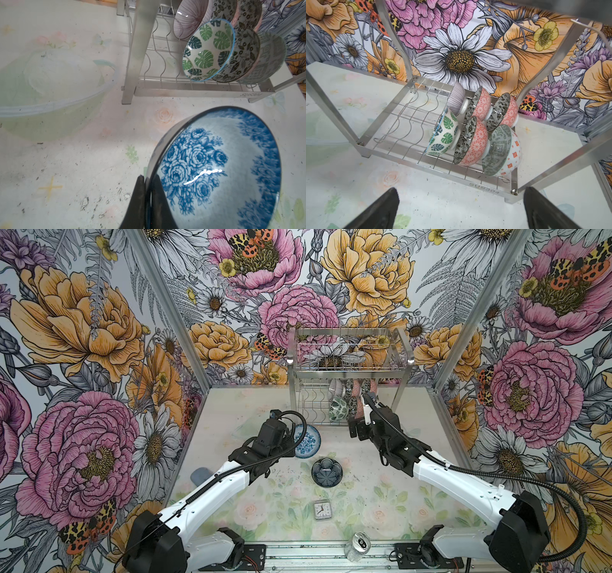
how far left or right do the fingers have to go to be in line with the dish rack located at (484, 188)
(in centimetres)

5.2 centimeters to the right

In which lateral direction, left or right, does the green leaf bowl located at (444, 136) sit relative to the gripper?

left

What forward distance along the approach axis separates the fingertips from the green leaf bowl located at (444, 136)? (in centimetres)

16.0 centimeters

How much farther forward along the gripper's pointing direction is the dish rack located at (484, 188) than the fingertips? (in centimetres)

12.3 centimeters

